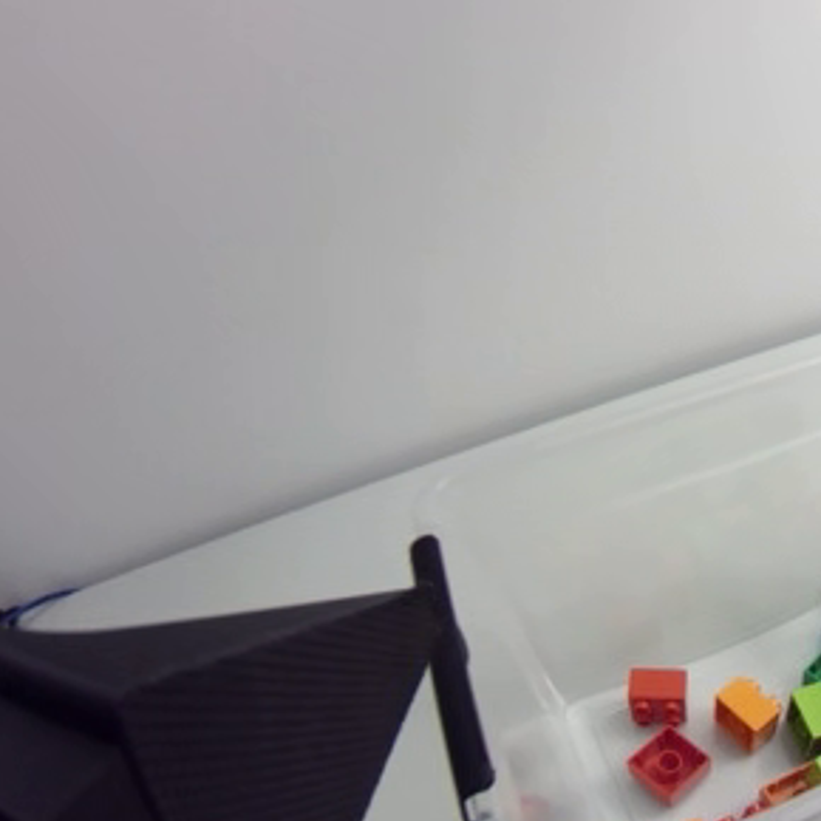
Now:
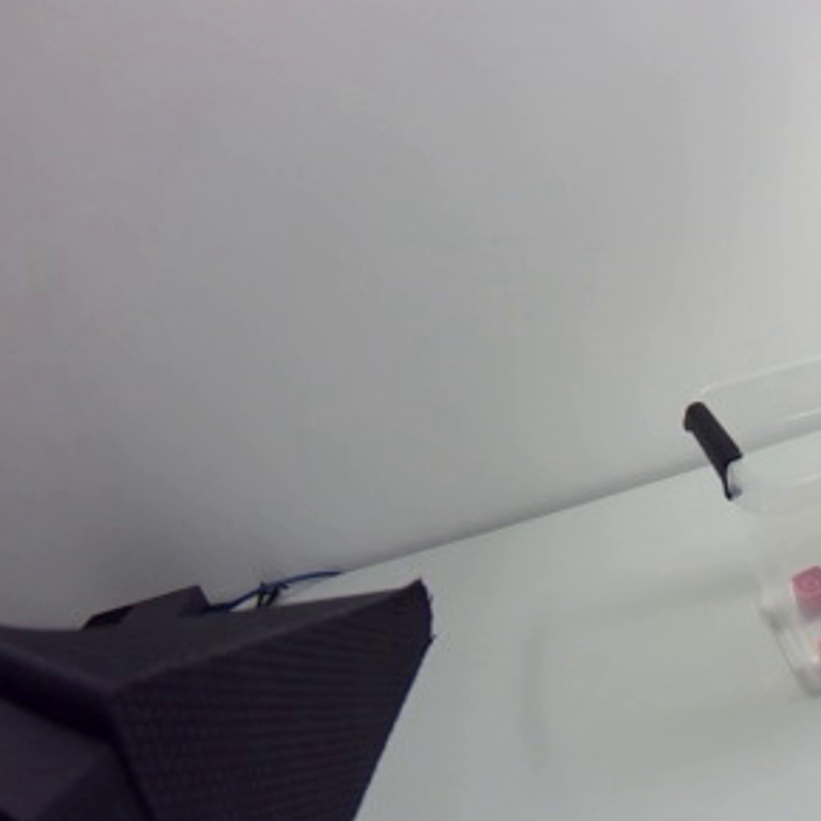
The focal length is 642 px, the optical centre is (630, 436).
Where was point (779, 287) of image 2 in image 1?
[603, 202]
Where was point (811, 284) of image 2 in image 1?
[649, 199]
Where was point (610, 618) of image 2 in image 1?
hidden
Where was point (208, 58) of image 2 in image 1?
out of view
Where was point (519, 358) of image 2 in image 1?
[228, 320]
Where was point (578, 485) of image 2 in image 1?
[327, 474]
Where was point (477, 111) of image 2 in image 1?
out of view
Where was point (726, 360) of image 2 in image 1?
[520, 305]
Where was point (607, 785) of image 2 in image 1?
out of view
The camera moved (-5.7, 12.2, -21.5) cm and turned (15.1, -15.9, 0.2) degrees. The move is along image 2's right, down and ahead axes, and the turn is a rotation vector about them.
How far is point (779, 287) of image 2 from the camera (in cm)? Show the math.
Same point in image 1: (603, 202)
Lens distortion: too large to triangulate
Estimated depth ~ 73.4 cm
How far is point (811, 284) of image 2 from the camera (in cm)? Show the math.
Same point in image 1: (649, 199)
Lens distortion: too large to triangulate
Estimated depth ~ 73.9 cm
